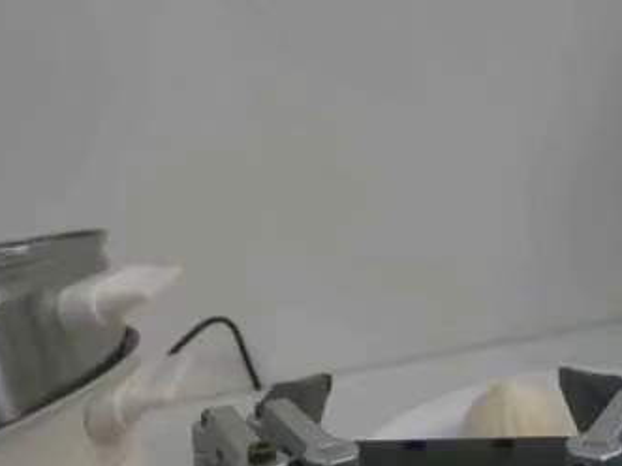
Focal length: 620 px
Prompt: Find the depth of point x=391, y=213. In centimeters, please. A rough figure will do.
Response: 67 cm

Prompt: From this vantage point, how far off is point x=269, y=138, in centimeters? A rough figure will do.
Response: 68 cm

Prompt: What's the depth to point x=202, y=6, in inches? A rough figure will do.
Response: 26 in

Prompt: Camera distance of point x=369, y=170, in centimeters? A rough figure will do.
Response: 67 cm

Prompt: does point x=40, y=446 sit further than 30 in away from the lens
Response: No

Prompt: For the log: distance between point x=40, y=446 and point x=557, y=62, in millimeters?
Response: 580 mm

